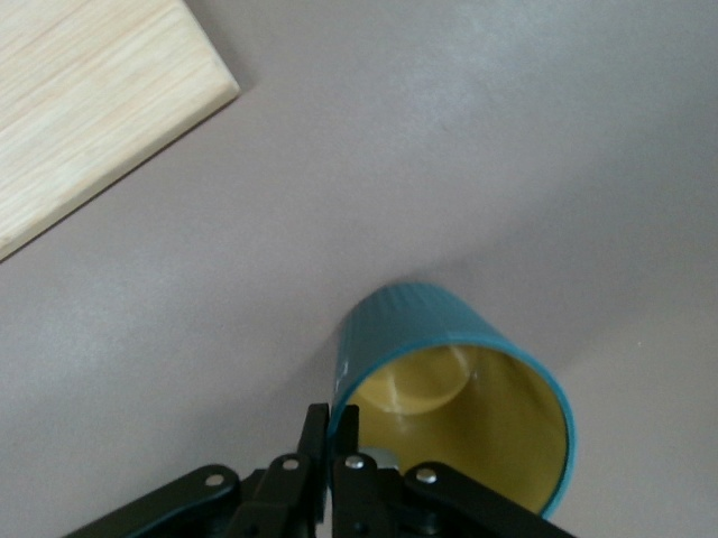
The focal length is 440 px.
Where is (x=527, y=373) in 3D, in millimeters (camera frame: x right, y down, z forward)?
(64, 40, 168)

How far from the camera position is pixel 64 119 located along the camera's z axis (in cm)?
19.7

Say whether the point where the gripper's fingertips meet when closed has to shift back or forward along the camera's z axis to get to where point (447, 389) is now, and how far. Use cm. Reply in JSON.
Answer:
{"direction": "forward", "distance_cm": 5.8}

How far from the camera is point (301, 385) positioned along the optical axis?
23.0cm

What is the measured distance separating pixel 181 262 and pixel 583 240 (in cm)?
20.6

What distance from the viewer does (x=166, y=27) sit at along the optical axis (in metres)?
0.192

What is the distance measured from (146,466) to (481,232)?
0.219 metres

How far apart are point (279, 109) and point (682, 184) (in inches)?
8.08

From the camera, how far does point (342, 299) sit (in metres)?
0.224

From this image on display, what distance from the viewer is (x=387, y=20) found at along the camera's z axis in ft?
0.678

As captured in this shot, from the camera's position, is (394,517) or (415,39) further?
(415,39)

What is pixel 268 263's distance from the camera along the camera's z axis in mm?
221

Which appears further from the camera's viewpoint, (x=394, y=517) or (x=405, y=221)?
(x=405, y=221)

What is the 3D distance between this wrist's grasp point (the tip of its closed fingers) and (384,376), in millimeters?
62

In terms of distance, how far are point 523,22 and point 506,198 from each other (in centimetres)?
8.4

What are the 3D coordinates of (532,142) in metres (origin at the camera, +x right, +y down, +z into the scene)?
(0.085, -0.064, 0.214)

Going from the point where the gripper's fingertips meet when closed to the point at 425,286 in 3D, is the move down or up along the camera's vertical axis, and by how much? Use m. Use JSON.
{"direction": "up", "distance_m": 0.052}

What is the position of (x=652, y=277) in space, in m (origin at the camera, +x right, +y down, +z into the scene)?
(0.151, 0.003, 0.223)

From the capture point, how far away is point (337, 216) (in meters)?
0.219

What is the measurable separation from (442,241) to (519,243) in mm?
40

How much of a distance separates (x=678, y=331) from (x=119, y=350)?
0.295 m

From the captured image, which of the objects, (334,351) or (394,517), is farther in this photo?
(334,351)

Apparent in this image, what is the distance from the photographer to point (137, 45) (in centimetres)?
19.3

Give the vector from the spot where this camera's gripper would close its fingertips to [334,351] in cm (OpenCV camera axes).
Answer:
(-0.3, -1.8, 6.3)

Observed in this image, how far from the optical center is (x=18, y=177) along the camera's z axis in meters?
0.200
